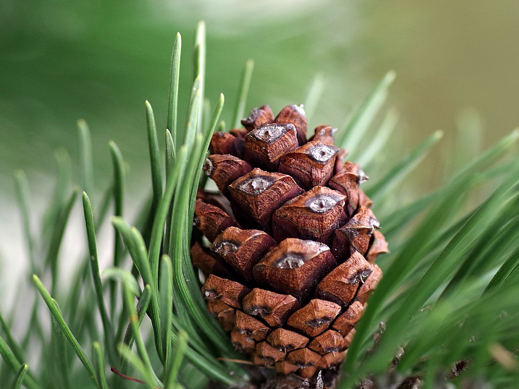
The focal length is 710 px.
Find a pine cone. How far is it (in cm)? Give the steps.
Location: (286, 241)
Edge pixels: (268, 107), (305, 377)
Span in the image = sqrt((305 - 268)^2 + (377 - 107)^2) = 273 px
Real span ≈ 4.3 cm
Depth = focal length * real span / span in the image = 710 * 4.3 / 273 = 11.2 cm
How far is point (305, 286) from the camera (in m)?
0.11
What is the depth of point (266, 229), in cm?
11.2
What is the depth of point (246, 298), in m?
0.11
